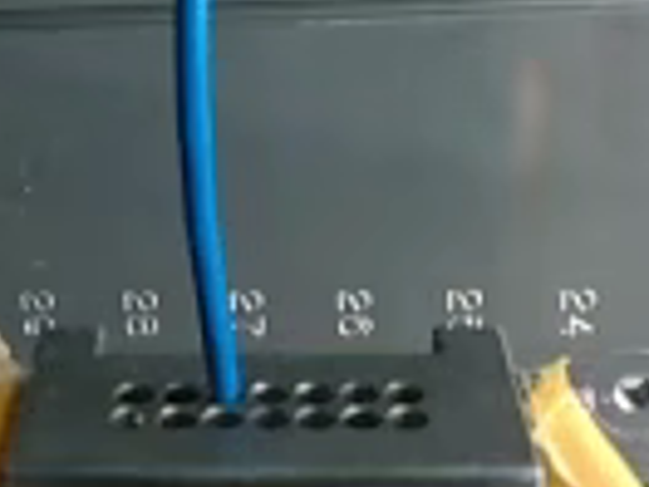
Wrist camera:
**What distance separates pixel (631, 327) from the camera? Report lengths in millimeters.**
267mm

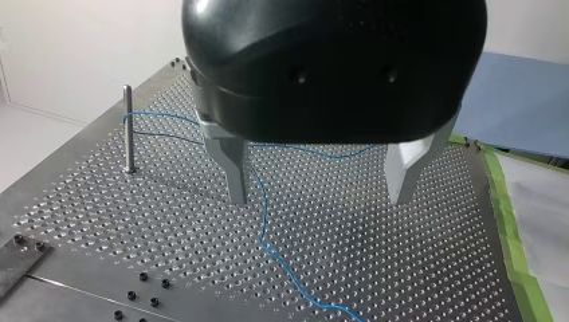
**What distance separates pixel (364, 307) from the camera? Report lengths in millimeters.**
564mm

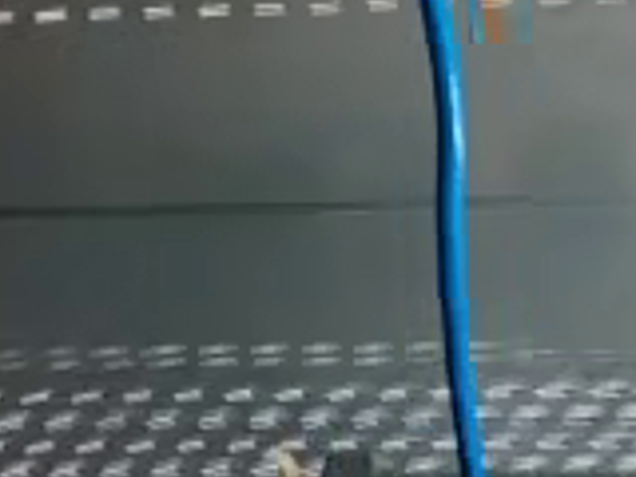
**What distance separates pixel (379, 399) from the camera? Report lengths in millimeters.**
451mm

